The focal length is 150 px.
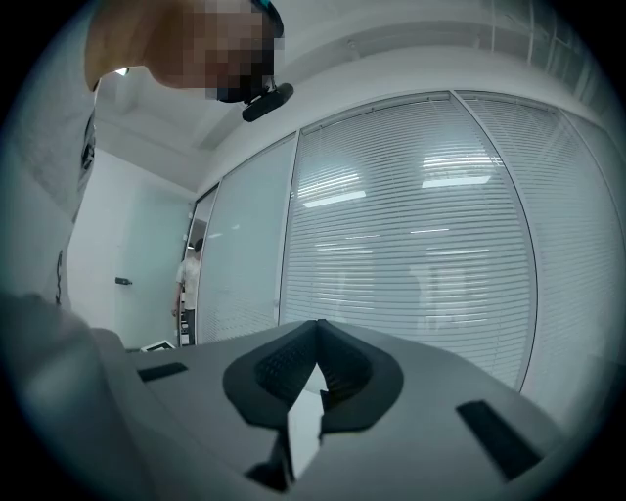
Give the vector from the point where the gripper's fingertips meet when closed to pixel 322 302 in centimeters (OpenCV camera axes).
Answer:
(4.0, 17.6, 49.2)

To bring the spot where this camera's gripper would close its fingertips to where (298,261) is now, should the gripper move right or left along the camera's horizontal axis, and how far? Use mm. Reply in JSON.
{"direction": "left", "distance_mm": 67}

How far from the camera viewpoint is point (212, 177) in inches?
62.59

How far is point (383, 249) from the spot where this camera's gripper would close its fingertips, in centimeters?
50.0

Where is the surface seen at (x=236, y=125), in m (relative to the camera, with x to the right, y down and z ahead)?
(-1.187, -1.863, 1.703)

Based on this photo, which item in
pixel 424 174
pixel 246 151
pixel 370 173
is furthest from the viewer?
pixel 246 151

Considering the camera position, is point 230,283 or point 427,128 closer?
point 427,128

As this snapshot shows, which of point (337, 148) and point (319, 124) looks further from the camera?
point (319, 124)

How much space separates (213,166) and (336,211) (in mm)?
2101

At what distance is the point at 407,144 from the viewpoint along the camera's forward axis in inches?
21.36

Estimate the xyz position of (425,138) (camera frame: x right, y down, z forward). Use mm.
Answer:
(522, -516, 498)

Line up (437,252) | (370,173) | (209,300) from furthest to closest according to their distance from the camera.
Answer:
(209,300)
(370,173)
(437,252)

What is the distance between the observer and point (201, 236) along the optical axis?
1.479 metres

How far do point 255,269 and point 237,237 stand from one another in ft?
1.081

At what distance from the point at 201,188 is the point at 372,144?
2.230m

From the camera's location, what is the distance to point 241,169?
119.4cm

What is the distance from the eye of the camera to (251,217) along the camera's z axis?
0.932m

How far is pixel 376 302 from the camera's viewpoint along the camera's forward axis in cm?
50.0

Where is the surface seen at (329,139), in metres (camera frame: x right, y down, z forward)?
(0.089, -0.663, 0.777)

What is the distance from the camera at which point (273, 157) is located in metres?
0.984

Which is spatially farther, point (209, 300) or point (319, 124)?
point (209, 300)

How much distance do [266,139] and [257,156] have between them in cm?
18.4

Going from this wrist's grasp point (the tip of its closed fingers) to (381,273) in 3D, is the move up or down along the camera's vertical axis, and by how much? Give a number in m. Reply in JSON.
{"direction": "down", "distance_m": 0.039}

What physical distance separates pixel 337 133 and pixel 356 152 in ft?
0.754

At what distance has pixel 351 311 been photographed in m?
0.535

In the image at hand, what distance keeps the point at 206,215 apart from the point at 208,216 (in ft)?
0.388

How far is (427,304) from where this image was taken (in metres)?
0.412
